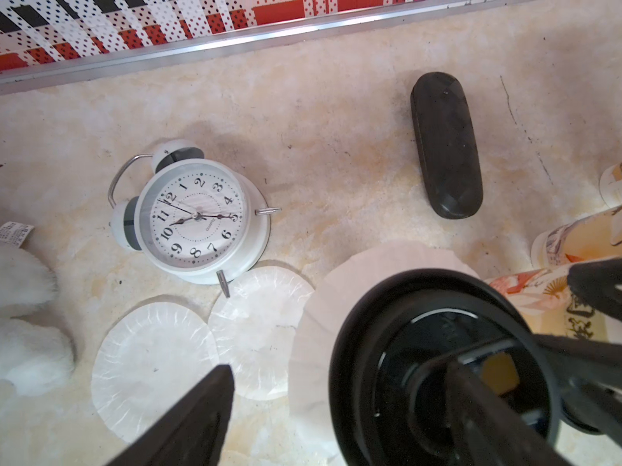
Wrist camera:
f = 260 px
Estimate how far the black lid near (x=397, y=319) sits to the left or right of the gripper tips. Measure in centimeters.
2.2 cm right

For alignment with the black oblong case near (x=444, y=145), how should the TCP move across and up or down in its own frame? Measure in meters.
0.115 m right, then 0.037 m up

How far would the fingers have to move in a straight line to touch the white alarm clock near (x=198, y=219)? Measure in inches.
about 8.2 in

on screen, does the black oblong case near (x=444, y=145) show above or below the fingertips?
above

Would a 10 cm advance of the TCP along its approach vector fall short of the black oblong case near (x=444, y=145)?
yes

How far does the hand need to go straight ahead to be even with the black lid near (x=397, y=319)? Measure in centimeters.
about 1.0 cm

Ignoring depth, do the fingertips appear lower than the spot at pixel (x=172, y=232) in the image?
yes

